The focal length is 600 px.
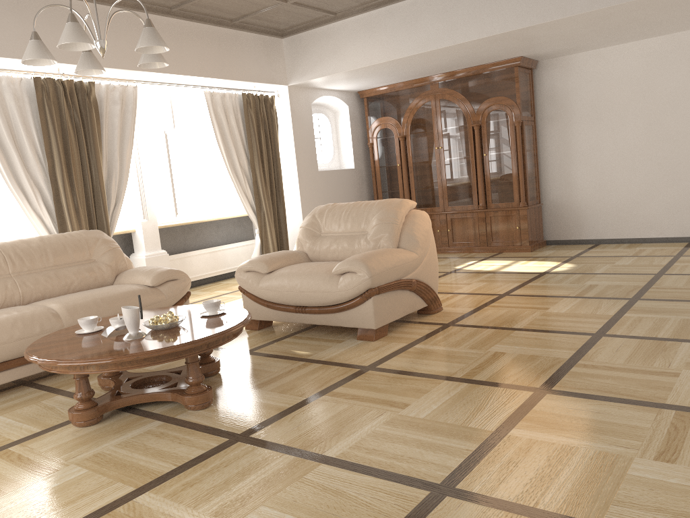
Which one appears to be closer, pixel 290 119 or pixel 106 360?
pixel 106 360

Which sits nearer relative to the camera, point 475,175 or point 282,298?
point 282,298

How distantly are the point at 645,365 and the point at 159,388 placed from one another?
8.21 ft

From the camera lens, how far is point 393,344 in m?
3.85

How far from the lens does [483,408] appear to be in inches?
105

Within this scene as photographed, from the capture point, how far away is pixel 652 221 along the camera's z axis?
6.94 m

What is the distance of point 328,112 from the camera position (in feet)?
27.3

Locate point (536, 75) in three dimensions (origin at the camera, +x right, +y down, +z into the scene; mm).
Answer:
(2392, -2283, 7456)

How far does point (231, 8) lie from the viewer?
5994 mm

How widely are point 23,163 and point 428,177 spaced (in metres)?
4.84

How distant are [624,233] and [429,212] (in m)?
2.40

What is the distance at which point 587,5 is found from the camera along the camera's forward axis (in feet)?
16.9

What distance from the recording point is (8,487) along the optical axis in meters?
2.38

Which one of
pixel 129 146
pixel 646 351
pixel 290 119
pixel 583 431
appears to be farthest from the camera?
pixel 290 119

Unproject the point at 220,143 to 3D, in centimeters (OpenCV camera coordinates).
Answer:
(-139, -129, 667)

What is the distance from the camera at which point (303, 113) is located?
24.7 ft

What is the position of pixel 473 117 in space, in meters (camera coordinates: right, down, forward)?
(1.60, -1.76, 7.45)

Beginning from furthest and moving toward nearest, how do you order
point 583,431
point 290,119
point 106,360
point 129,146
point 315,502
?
point 290,119
point 129,146
point 106,360
point 583,431
point 315,502

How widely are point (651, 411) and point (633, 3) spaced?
396cm

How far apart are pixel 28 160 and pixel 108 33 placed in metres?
1.38

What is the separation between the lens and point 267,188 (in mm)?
7090

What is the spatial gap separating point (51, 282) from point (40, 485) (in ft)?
7.37

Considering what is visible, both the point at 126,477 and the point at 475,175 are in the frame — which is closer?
the point at 126,477
